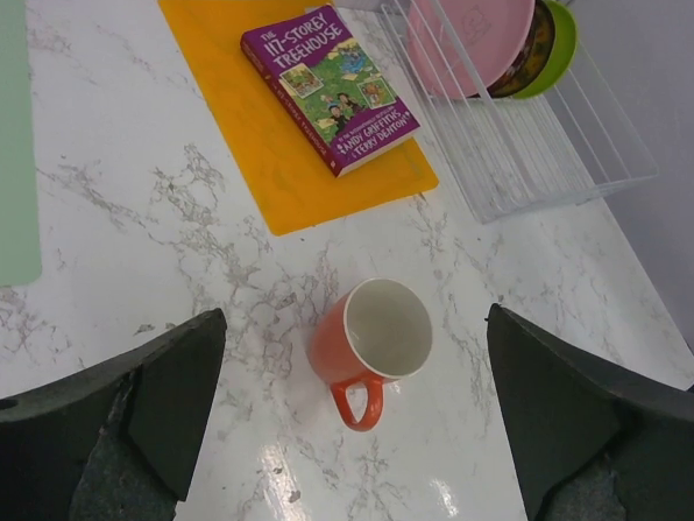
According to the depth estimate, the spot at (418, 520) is 41.0 cm from the camera.
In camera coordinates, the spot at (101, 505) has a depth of 8.0 cm.
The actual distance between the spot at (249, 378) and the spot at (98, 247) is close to 16.7 cm.
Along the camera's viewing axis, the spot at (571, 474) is 8.7 cm out.
